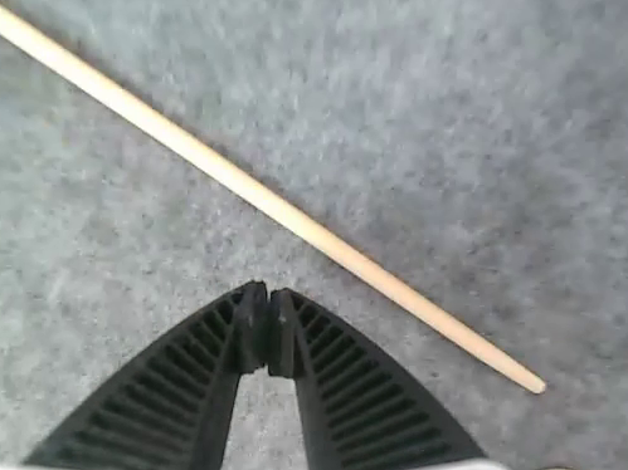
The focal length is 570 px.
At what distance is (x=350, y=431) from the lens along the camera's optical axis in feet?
0.289

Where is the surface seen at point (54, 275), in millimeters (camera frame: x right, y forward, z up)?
(-66, 147, -10)

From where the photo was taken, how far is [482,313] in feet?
0.539

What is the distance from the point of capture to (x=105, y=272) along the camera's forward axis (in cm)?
14.8

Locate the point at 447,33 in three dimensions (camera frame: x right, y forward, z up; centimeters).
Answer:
(3.4, 14.4, 5.2)

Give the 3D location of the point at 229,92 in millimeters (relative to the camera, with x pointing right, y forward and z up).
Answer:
(-21, 141, 36)

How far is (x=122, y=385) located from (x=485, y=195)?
0.107 m

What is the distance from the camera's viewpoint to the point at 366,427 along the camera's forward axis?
0.289ft

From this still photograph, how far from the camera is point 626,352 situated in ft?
0.569

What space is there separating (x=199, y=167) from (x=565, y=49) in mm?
101

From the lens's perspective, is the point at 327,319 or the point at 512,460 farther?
the point at 512,460

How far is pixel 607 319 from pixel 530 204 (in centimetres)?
4.4

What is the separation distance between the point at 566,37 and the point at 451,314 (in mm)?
82

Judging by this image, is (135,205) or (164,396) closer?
(164,396)

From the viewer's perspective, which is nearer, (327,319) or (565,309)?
(327,319)

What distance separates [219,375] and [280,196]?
2.47 inches

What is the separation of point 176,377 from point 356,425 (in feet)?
0.098

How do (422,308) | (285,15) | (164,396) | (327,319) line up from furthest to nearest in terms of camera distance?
1. (422,308)
2. (285,15)
3. (327,319)
4. (164,396)

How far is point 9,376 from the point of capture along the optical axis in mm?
151

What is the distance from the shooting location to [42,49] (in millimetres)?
132

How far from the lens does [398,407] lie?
0.092m

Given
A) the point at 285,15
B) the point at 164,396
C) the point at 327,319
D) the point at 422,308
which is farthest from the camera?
the point at 422,308

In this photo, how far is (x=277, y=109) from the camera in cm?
14.4
